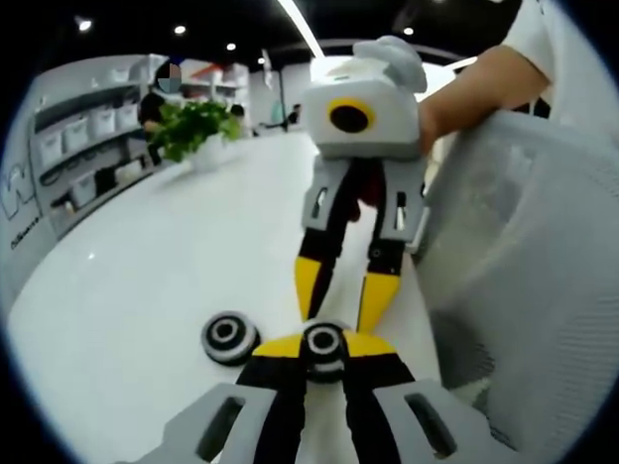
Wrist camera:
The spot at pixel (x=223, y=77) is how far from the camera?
Around 116.5 inches
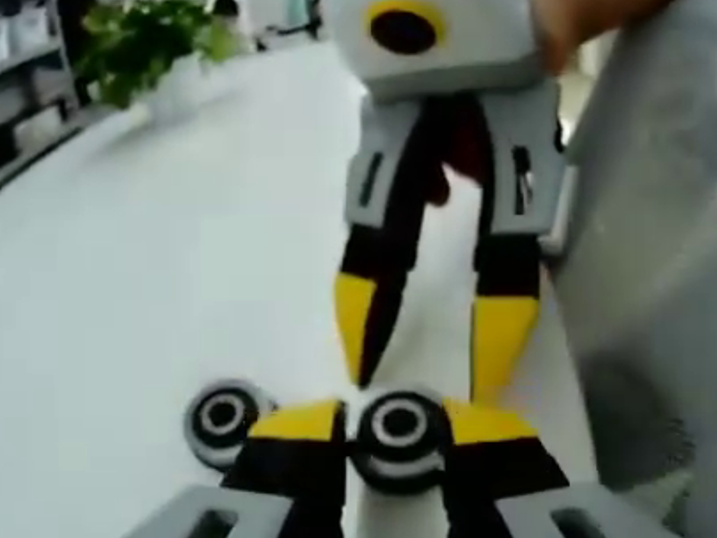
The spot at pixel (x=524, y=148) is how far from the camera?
Around 4.9 inches
